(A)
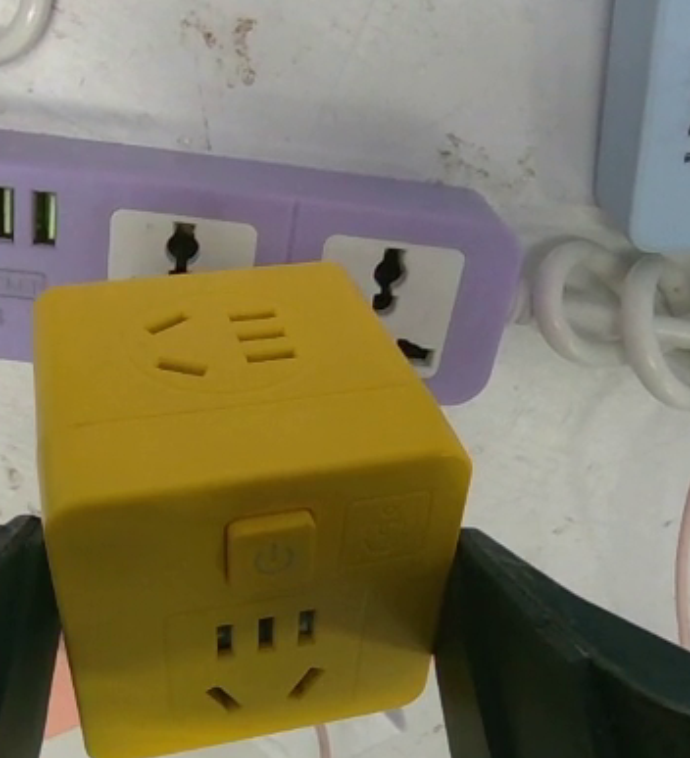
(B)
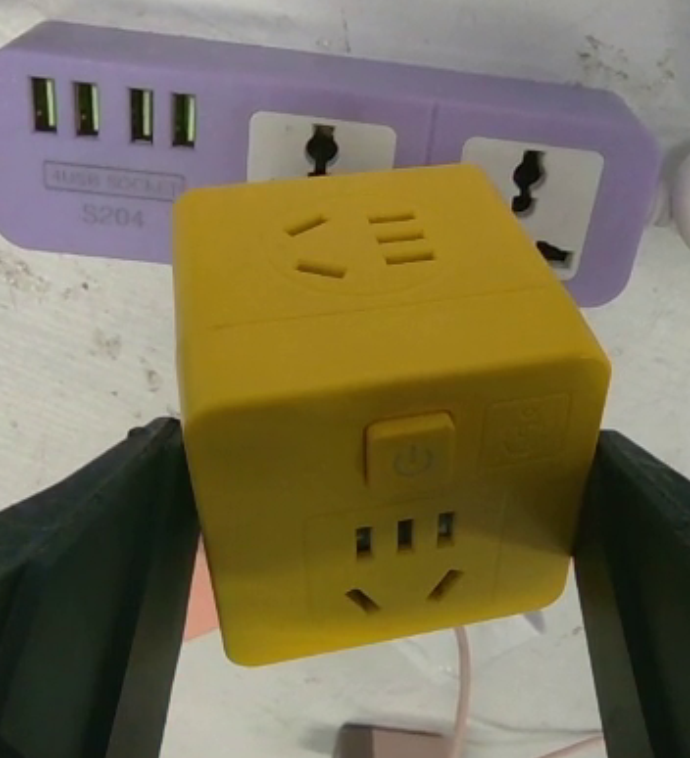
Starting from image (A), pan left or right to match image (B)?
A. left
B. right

A

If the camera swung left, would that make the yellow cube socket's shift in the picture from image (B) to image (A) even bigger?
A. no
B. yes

A

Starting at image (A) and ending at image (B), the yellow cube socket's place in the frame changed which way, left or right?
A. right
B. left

A

